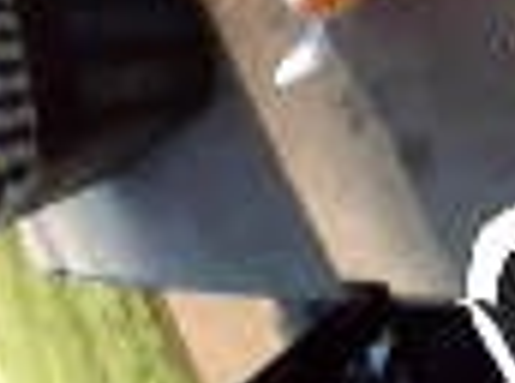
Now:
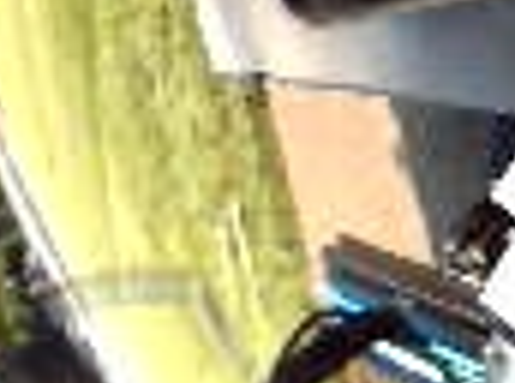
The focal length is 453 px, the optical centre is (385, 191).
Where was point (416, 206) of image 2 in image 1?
out of view
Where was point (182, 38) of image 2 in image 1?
hidden
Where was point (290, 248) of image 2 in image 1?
out of view
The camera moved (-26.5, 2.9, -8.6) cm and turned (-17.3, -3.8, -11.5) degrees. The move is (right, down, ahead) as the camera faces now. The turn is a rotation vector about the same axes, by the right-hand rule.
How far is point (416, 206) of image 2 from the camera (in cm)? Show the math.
Match in image 1: out of view, so can't triangulate
Depth ≈ 147.3 cm
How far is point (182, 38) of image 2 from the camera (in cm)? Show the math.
Match in image 1: hidden, so can't triangulate
Depth ≈ 191.0 cm
